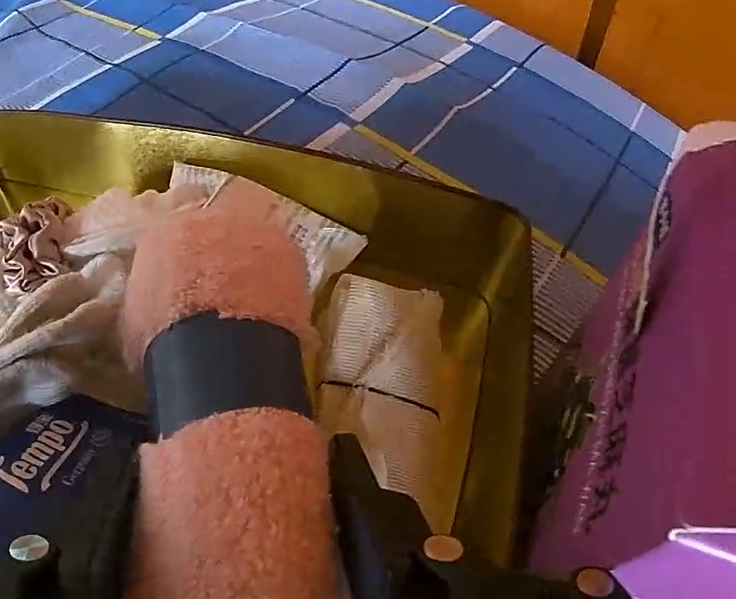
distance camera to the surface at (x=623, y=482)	87mm
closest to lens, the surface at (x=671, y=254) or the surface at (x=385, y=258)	the surface at (x=671, y=254)
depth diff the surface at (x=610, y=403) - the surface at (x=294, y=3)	-270mm
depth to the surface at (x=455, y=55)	352mm
